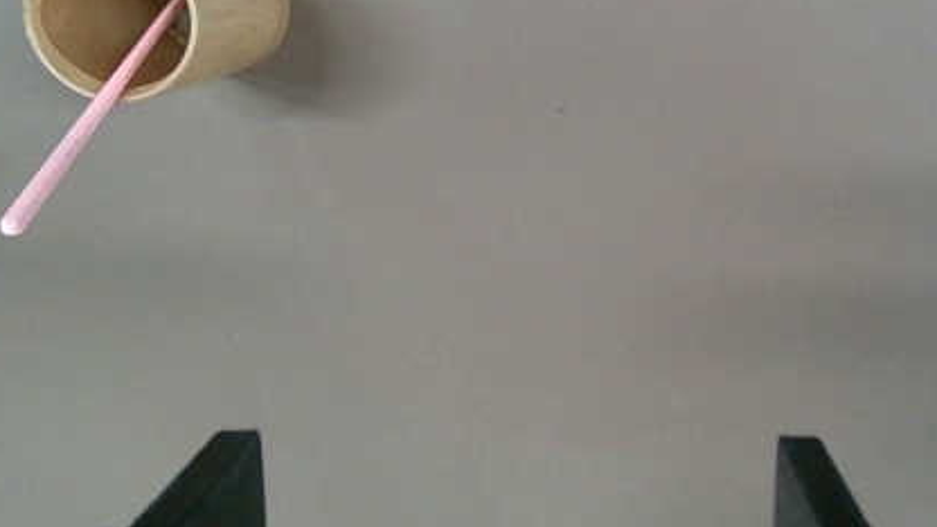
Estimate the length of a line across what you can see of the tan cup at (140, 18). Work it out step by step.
True size ≈ 13.8 cm
Endpoints: (23, 14), (286, 23)
Size in pixels = √((286 - 23)² + (23 - 14)²) = 263 px
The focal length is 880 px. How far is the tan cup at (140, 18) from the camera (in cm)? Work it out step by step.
Distance from the camera = focal length × true size / size in pixels = 880 × 13.8 / 263 = 46.2 cm
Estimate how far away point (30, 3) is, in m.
0.411
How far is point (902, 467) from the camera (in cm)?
58.5
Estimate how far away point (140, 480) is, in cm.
59.8
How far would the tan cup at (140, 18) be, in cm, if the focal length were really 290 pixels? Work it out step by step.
Distance from the camera = focal length × true size / size in pixels = 290 × 13.8 / 263 = 15.2 cm
